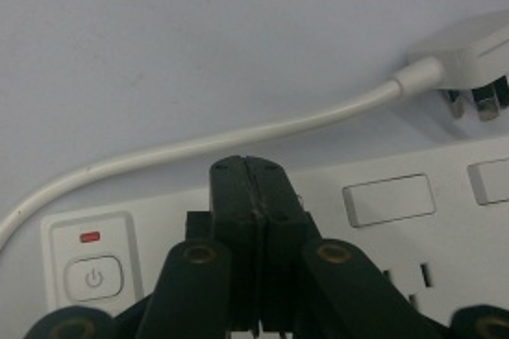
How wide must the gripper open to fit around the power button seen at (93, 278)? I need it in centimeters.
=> 1.9 centimeters
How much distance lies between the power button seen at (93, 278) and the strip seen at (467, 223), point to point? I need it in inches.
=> 5.0 inches
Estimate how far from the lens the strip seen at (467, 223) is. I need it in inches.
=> 5.3 inches
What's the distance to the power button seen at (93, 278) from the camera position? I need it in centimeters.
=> 13.3 centimeters
